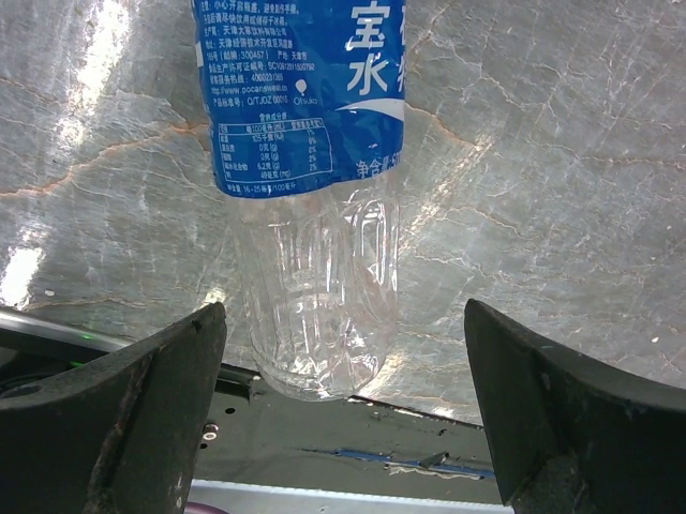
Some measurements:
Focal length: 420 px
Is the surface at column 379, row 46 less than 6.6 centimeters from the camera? No.
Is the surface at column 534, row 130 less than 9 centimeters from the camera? No.
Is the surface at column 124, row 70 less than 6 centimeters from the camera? No.
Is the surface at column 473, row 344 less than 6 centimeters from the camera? No.
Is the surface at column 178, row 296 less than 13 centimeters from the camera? No.
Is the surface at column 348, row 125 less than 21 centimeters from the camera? Yes.
